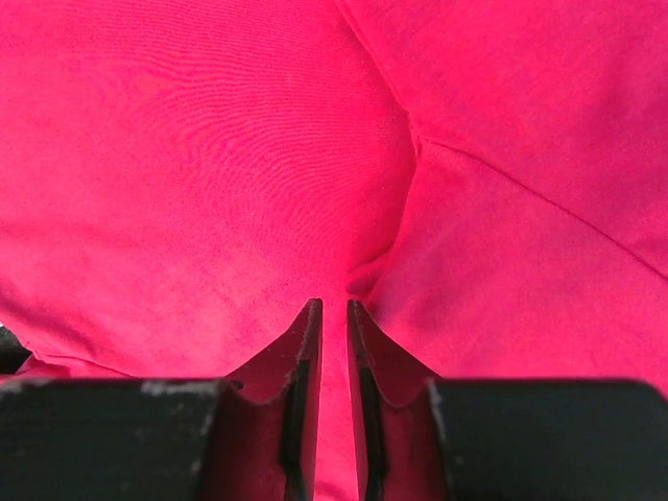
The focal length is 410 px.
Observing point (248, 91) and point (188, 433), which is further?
point (248, 91)

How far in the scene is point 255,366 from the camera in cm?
8.7

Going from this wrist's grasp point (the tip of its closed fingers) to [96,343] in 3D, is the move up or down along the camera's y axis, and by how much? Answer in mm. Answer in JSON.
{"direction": "down", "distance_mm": 21}

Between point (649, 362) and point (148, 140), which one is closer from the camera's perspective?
point (148, 140)

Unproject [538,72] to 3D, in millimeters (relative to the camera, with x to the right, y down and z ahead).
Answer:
(60, -55, 121)

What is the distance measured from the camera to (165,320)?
0.180 m

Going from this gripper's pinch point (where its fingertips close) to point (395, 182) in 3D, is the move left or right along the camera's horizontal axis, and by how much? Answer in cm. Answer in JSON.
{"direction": "right", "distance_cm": 2.2}

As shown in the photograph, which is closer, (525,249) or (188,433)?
(188,433)

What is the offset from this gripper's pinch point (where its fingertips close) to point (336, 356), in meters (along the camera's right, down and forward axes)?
(0.001, 0.026, 0.035)

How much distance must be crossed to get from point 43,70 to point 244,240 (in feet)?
0.278

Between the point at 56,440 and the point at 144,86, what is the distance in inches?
5.06

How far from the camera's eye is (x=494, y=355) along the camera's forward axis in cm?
17.3

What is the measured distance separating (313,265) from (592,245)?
102mm

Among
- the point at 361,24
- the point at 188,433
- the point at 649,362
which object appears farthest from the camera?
the point at 649,362

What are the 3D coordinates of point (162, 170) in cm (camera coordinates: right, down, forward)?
(-6.3, -3.0, 14.5)

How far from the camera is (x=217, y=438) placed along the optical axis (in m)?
0.036

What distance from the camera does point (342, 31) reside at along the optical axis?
0.121 m

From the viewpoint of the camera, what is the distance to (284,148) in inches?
5.47

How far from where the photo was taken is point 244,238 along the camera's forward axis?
15.7 centimetres

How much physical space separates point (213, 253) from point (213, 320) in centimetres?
3.4

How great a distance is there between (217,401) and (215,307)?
5.69 inches

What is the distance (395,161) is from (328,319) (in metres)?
0.073

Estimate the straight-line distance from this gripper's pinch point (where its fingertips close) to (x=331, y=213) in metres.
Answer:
0.035

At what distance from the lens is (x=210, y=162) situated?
14.3 centimetres

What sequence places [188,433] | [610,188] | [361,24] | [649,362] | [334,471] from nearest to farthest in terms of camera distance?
[188,433] → [361,24] → [610,188] → [649,362] → [334,471]

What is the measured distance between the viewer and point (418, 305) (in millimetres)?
162

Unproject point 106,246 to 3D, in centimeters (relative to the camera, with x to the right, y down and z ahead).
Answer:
(-9.2, -0.3, 16.2)
